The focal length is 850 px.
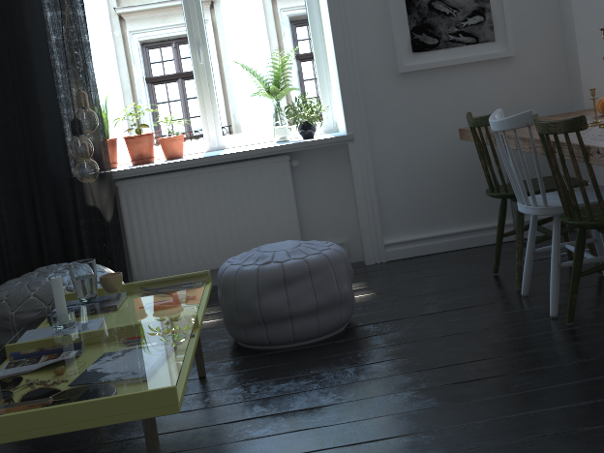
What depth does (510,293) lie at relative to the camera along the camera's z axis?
3.89 metres

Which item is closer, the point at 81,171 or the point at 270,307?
the point at 81,171

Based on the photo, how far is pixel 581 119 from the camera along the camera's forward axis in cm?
280

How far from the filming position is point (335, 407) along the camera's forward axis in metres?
2.86

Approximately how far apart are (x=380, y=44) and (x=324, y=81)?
591mm

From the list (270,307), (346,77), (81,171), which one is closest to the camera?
(81,171)

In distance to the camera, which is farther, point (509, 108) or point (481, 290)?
point (509, 108)

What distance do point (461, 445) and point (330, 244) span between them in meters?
1.53

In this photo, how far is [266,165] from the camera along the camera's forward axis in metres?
4.91

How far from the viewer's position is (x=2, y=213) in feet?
15.4

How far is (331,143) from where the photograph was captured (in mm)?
4869

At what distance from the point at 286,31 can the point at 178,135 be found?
0.96 metres

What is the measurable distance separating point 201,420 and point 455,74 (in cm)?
275

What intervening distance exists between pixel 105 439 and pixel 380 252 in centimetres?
241

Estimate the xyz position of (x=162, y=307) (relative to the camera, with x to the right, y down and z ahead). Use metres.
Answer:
(-1.45, 0.83, 8.98)

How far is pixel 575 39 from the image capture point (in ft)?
15.4

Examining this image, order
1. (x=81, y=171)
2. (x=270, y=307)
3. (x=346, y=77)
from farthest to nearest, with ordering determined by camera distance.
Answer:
1. (x=346, y=77)
2. (x=270, y=307)
3. (x=81, y=171)

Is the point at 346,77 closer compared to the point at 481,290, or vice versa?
the point at 481,290

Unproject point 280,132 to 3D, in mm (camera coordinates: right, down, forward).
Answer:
(-131, -571, 5119)

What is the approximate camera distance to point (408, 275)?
4566 millimetres

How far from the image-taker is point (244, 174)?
492 centimetres

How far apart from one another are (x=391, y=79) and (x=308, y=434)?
8.78ft

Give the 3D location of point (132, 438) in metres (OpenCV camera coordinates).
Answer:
(-0.56, 0.69, 2.89)
